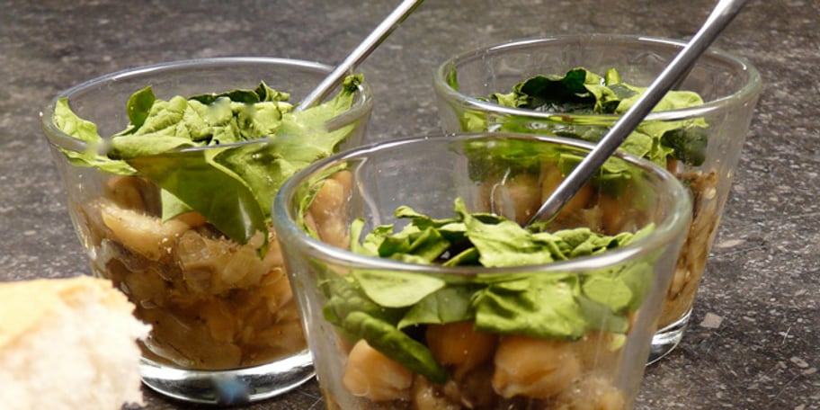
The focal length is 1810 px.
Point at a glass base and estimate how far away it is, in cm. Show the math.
Pixel: (227, 380)
Opposite edges: (145, 384), (312, 375)
Size in pixels = √((312 - 145)² + (384 - 375)²) = 167 px
Actual size ≈ 3.6 cm
Depth = focal length · actual size / size in pixels = 1810 · 3.6 / 167 = 39.0 cm
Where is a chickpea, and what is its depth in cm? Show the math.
Pixel: (533, 367)
Opposite edges: (495, 369), (580, 364)
Size in pixels = √((580 - 495)² + (369 - 364)²) = 85 px
Actual size ≈ 1.4 cm
Depth = focal length · actual size / size in pixels = 1810 · 1.4 / 85 = 29.8 cm
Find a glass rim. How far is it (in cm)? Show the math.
Pixel: (570, 265)
Opposite edges: (275, 208), (689, 218)
Size in pixels = √((689 - 275)² + (218 - 208)²) = 414 px
Actual size ≈ 7.3 cm
Depth = focal length · actual size / size in pixels = 1810 · 7.3 / 414 = 31.9 cm
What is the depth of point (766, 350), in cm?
40.8
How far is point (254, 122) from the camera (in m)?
0.372
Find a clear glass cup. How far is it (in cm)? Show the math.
Pixel: (188, 252)
Opposite edges: (155, 66), (228, 403)
Size in pixels = √((228 - 155)² + (403 - 66)²) = 345 px
Actual size ≈ 7.2 cm
Depth = focal length · actual size / size in pixels = 1810 · 7.2 / 345 = 37.8 cm
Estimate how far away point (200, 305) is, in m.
0.373
